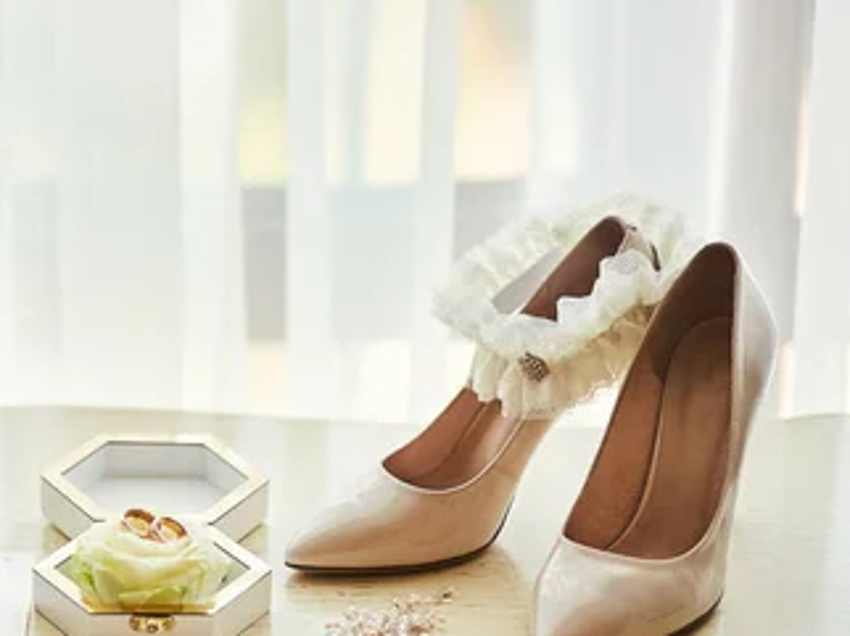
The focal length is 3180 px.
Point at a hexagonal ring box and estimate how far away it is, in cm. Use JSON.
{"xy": [170, 494], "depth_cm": 164.4}
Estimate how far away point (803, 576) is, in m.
1.553
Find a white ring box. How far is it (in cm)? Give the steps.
Pixel: (159, 618)
Edge pixels: (40, 610), (267, 605)
Size in the image = √((267 - 40)² + (610 - 605)²) = 227 px
Actual size ≈ 10.6 cm
Depth = focal length · actual size / size in the image = 3180 · 10.6 / 227 = 148.5 cm
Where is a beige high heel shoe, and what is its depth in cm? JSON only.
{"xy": [661, 476], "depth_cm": 154.1}
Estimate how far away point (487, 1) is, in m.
1.824
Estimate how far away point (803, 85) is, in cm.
181.9
